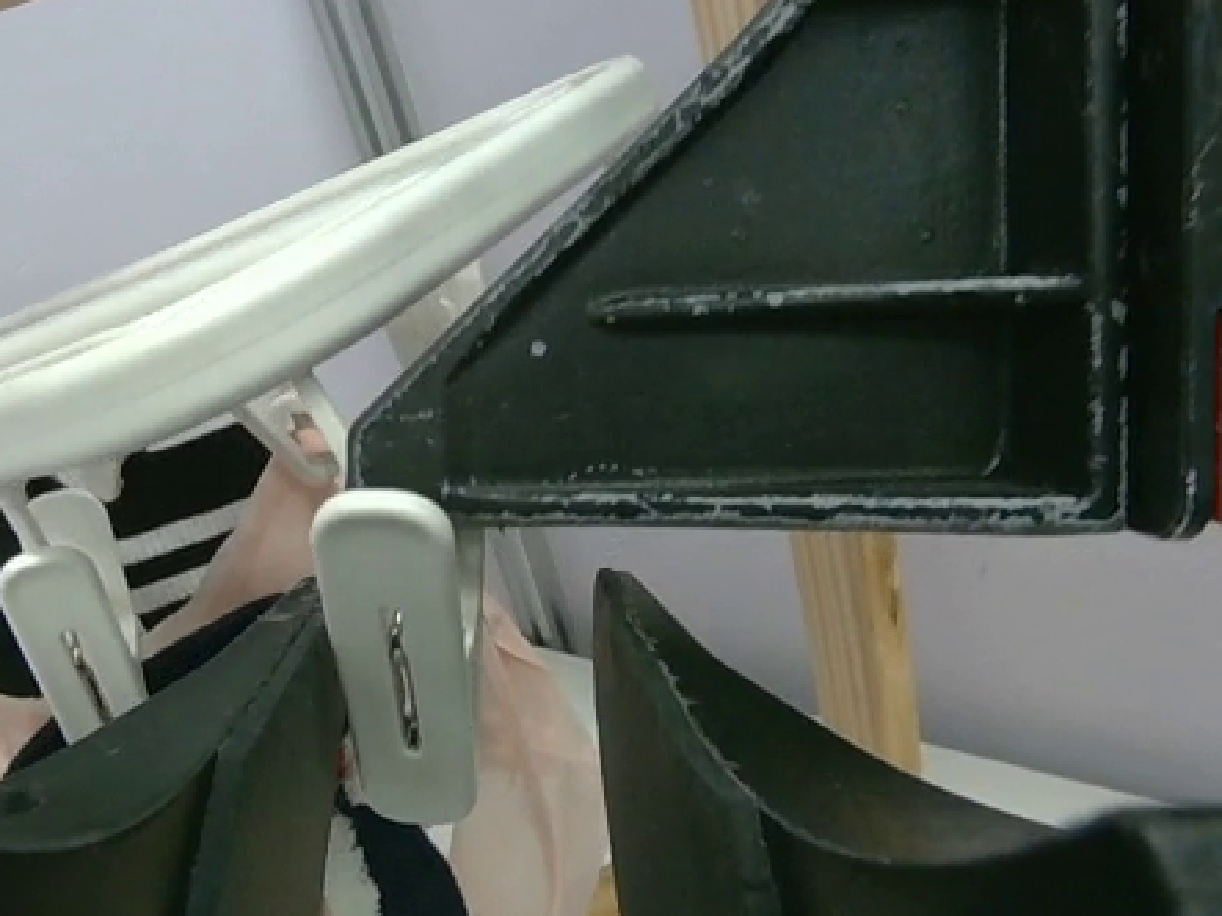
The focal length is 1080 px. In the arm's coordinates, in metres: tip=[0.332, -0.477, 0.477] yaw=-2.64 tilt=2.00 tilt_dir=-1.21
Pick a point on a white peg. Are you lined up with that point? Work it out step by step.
White peg: pixel (398, 655)
Going straight down, the gripper lands at: (464, 601)
Error right in the picture ≈ -0.005 m
Error up in the picture ≈ -0.022 m
Picture right, in the arm's axes = (cos(yaw), sin(yaw)) = (cos(-2.64), sin(-2.64)) = (-0.877, -0.481)
Picture up, in the arm's axes = (-sin(yaw), cos(yaw)) = (0.481, -0.877)
Move = error right × picture right + error up × picture up = -0.005 × (-0.877, -0.481) + (-0.022) × (0.481, -0.877) = (-0.006, 0.022) m
Target = tip + move = (0.332, -0.477) + (-0.006, 0.022) = (0.326, -0.455) m
Distance to move = √((-0.006)² + 0.022²) = 0.023 m
Lined up (within 0.02 m)? 0.023 ≥ 0.02, so no
